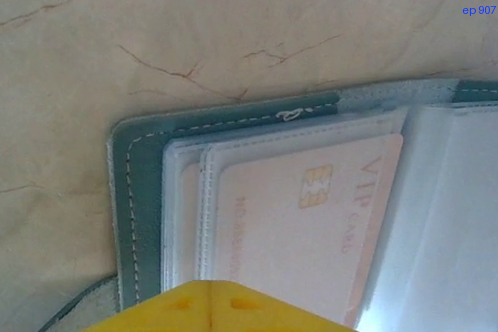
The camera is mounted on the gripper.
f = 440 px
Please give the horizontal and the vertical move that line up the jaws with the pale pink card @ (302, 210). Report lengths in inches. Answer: Right by 0.9 inches, then up by 0.3 inches
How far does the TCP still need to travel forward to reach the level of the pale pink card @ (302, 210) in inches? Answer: 0.9 inches
